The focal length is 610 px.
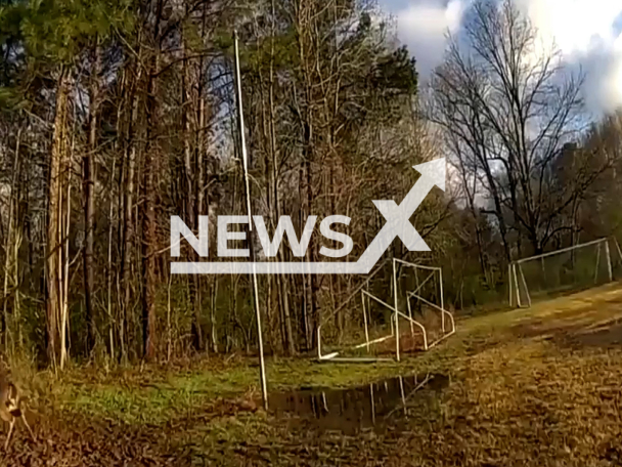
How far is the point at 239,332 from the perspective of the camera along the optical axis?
33.1ft

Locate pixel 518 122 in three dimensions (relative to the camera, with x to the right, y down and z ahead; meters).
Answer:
(6.20, -3.32, 18.28)

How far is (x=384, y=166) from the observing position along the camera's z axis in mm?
11436

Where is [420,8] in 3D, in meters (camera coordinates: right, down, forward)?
(2.09, -4.27, 11.58)

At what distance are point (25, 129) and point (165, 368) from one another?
367 centimetres

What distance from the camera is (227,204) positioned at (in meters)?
10.9

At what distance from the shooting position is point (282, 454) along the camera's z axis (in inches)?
170

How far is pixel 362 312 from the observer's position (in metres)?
10.6

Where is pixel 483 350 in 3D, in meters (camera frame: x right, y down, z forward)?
(2.33, 1.58, 8.26)

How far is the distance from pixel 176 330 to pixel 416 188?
621 cm

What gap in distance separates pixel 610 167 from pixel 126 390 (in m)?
14.9

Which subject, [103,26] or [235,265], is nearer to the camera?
[103,26]

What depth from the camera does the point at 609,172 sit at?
55.5 feet

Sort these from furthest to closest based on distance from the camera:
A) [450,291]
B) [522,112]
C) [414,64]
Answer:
[522,112], [450,291], [414,64]

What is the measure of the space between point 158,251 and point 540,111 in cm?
1395

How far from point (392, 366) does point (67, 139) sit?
506 centimetres

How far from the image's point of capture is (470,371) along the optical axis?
6954mm

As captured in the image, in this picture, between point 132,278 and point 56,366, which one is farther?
point 132,278

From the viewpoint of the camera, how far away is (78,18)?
264 inches

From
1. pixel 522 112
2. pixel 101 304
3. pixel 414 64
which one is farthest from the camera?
pixel 522 112

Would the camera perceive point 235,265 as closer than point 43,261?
No

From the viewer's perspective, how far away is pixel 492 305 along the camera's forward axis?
13.8 metres

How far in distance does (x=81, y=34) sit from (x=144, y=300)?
3.57m
